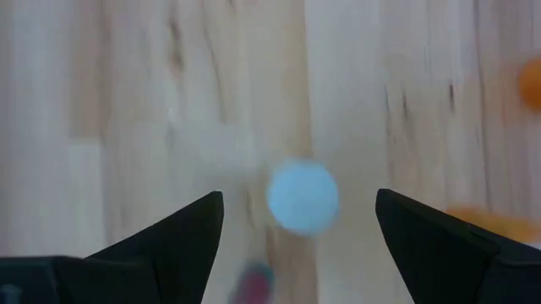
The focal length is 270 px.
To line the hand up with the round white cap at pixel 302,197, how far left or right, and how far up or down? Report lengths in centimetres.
0.1 cm to the right / 0.6 cm up.
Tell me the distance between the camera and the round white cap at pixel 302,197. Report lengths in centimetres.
10.2 cm.
